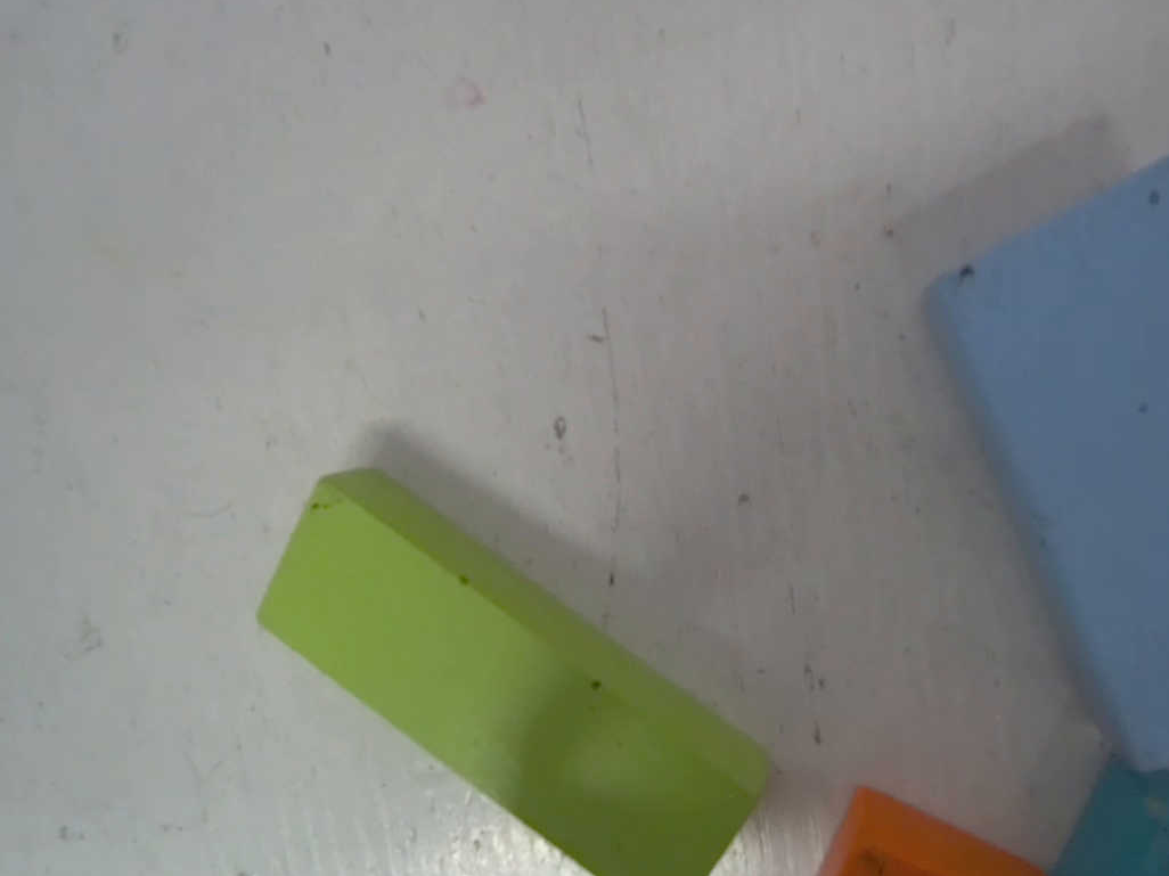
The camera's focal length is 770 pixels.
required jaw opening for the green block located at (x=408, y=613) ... 3cm
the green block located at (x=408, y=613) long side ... 7cm
